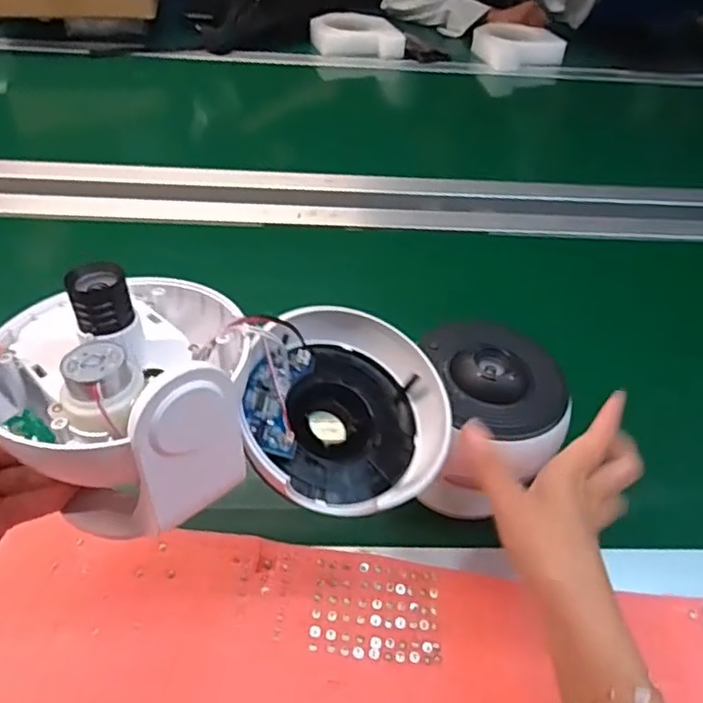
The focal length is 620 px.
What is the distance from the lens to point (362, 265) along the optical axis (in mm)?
731

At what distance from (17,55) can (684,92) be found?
49.60 inches

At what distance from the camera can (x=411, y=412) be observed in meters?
0.370

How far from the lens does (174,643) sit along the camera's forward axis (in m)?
0.359

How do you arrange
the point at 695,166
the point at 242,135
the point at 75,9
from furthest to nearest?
the point at 242,135, the point at 695,166, the point at 75,9

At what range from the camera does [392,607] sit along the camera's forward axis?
381 mm

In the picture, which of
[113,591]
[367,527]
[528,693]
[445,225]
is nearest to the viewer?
[528,693]

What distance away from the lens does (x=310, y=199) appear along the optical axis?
0.745 meters

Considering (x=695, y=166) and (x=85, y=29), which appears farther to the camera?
(x=695, y=166)

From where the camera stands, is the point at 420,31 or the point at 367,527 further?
the point at 420,31

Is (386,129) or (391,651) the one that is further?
(386,129)

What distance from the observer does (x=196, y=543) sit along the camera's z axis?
1.325 ft

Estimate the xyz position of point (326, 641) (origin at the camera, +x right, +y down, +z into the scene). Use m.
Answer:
(-0.015, 0.171, 0.364)

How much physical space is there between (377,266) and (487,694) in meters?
0.487

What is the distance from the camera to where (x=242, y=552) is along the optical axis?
400 mm

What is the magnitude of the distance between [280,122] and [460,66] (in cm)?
103.2

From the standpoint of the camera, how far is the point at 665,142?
4.113 feet

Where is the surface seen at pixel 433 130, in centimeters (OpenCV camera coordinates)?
(20.1, -53.8, 150.1)

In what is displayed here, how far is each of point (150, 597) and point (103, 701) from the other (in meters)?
0.059

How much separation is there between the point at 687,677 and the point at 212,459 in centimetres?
31.1

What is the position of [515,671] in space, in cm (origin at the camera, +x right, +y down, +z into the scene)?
(9.4, 18.3, 35.3)

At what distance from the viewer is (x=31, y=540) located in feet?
1.309

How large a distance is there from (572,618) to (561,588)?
0.014 meters
